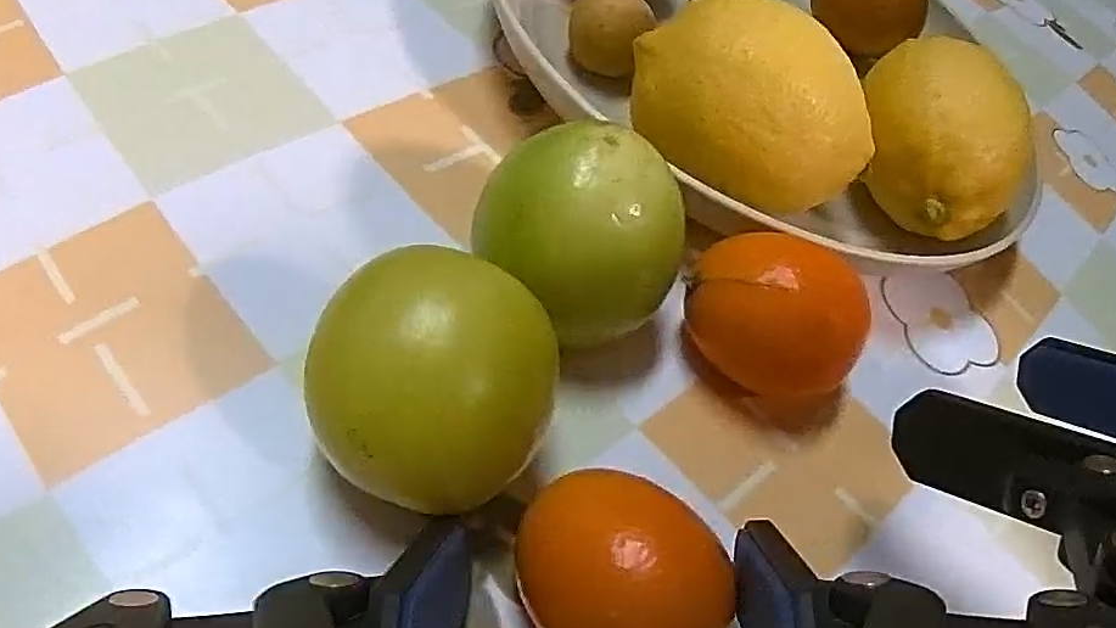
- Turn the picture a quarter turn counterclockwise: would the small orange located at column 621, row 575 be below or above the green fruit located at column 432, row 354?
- Above
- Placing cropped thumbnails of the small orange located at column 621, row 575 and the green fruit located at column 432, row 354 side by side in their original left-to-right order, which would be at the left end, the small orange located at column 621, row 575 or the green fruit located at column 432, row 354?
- The green fruit
